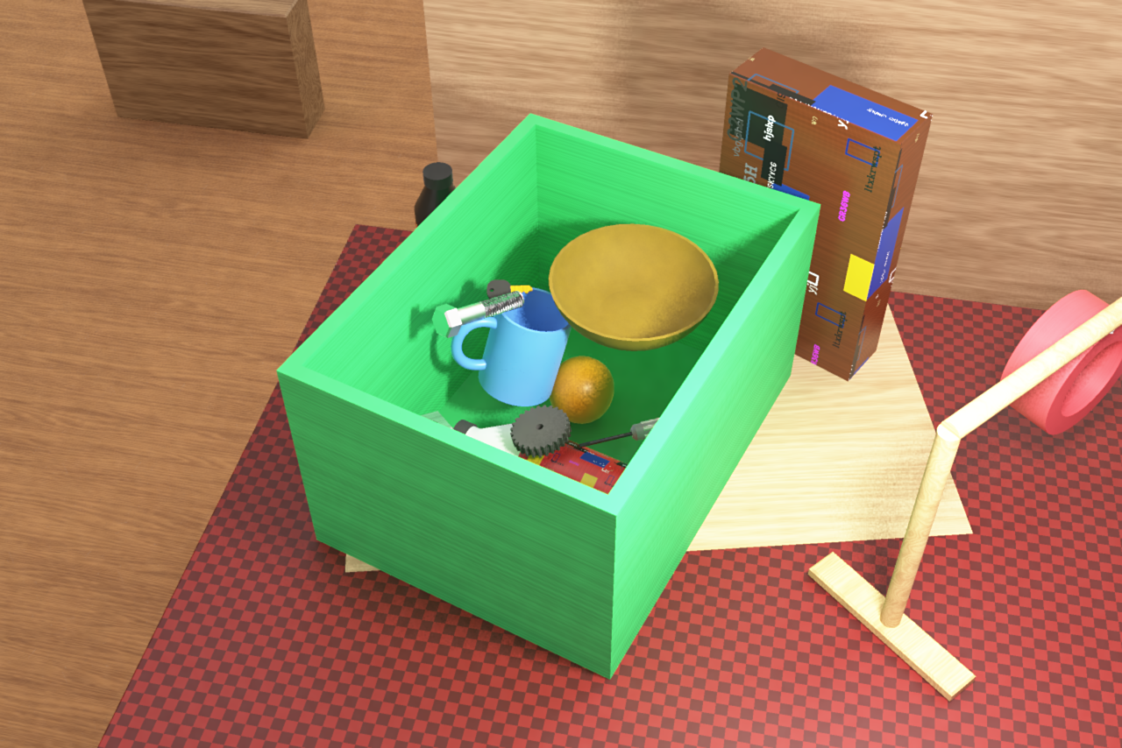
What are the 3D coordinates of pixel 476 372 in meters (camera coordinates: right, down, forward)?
(-0.086, -0.001, 1.301)

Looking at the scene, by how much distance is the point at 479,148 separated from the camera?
1809 millimetres

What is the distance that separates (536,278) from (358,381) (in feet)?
1.063

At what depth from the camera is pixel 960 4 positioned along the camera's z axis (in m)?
1.516

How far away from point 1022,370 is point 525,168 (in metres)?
0.522

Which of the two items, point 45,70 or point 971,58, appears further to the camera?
point 45,70

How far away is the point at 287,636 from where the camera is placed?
1088mm

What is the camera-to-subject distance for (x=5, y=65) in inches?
120.36

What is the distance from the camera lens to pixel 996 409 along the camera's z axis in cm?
92.1

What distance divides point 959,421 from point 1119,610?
327 mm

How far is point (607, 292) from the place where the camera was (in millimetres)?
1204

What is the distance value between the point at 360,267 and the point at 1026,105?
2.788 feet

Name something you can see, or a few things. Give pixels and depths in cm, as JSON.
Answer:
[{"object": "bolt", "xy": [460, 317], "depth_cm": 110.7}, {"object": "mug", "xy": [519, 350], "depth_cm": 115.1}]

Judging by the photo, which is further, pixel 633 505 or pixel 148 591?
pixel 148 591

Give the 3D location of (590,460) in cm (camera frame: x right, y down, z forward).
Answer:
(2.6, 7.6, 112.9)

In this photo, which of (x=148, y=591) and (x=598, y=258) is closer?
(x=598, y=258)

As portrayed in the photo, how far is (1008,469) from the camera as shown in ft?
3.974

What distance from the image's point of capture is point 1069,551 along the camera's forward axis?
3.755ft
